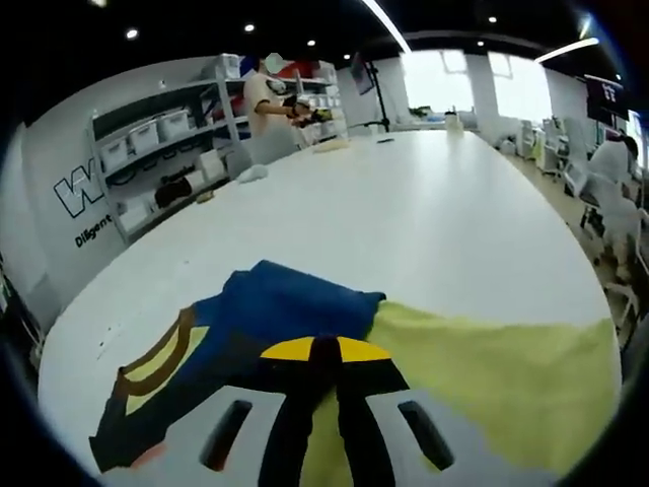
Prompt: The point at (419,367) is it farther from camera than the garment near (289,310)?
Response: no

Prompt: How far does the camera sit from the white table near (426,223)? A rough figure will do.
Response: about 256 millimeters

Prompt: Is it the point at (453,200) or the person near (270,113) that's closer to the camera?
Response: the point at (453,200)

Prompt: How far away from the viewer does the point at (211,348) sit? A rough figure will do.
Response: about 148 millimeters

